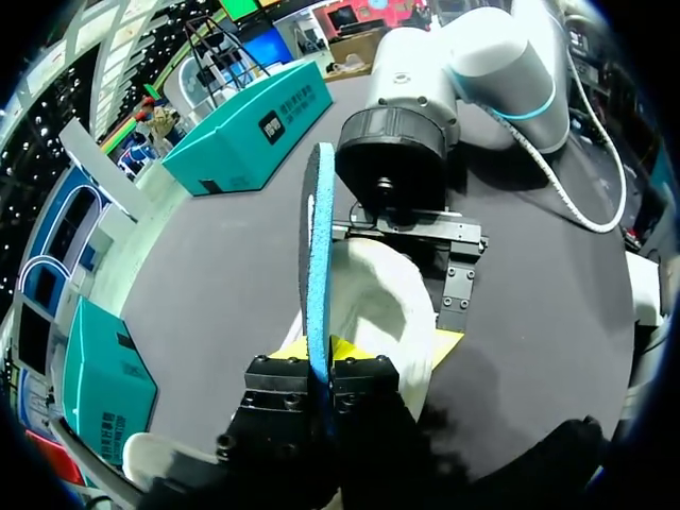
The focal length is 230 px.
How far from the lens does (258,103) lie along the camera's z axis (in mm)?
328

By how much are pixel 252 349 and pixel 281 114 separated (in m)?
0.42

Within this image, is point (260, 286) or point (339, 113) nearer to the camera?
point (260, 286)

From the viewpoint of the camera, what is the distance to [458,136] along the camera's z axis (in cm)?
16.6

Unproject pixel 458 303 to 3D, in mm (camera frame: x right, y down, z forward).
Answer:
(83, 32, 128)

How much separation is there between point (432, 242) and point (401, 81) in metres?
0.14

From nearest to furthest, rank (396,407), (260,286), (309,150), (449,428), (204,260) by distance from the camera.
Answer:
(396,407), (449,428), (260,286), (204,260), (309,150)

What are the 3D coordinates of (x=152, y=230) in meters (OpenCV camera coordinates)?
(-2.671, -0.358, 2.554)

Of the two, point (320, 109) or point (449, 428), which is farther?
point (320, 109)

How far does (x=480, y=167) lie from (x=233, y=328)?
0.39 m

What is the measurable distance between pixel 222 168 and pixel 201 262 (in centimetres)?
17.7

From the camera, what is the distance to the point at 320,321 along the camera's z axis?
0.08m

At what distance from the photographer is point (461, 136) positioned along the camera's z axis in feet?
0.93

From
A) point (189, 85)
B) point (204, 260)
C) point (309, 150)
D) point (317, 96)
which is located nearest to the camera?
point (204, 260)

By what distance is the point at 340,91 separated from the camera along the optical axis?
56.8 centimetres

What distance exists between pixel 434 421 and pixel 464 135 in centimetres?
38.8

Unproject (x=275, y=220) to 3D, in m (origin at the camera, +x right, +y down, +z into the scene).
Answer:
(-0.083, -0.050, 0.324)

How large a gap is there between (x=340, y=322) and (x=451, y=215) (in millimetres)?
104

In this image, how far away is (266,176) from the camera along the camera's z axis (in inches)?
15.40

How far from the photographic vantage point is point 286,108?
0.39 meters

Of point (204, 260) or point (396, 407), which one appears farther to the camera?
point (204, 260)

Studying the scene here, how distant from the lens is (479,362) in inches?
5.54

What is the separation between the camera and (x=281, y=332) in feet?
0.73
